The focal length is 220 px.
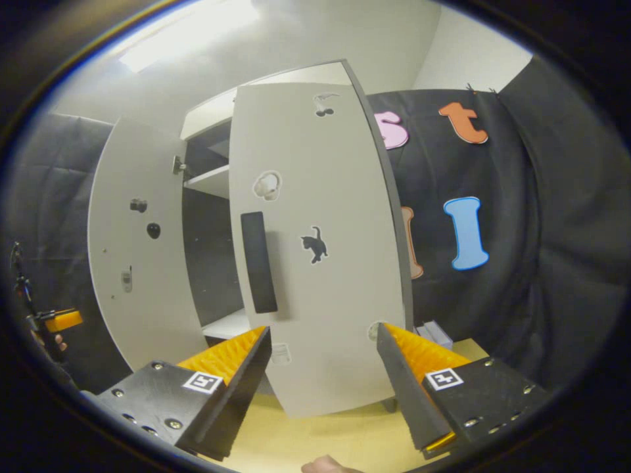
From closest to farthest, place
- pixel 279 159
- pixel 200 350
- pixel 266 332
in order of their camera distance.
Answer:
pixel 266 332
pixel 279 159
pixel 200 350

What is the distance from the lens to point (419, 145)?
73.0 centimetres

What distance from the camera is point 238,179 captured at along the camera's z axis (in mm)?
311

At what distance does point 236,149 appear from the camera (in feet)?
1.024

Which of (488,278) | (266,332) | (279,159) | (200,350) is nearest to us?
(266,332)

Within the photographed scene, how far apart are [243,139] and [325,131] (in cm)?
14.5

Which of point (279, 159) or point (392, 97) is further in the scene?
point (392, 97)

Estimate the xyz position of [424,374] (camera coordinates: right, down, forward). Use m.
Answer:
(0.051, 0.074, 0.068)

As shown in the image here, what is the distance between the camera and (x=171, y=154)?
42.7cm

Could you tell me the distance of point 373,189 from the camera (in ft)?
1.109

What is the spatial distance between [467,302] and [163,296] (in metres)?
1.038

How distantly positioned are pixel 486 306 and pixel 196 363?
1.011 metres

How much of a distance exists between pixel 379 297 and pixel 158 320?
1.506 feet

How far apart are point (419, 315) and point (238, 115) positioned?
963 millimetres

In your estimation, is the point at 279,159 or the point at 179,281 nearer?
the point at 279,159

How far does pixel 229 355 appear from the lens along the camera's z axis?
0.094 m

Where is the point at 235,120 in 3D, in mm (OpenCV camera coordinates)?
(-149, -243, 313)

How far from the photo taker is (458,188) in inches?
26.77

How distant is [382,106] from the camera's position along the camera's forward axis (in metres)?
0.779

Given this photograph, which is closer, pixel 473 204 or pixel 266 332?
pixel 266 332

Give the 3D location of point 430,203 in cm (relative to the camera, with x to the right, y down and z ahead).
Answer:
(44.9, -15.1, 72.9)

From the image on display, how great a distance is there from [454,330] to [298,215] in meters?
0.892

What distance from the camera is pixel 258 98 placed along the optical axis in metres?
0.322
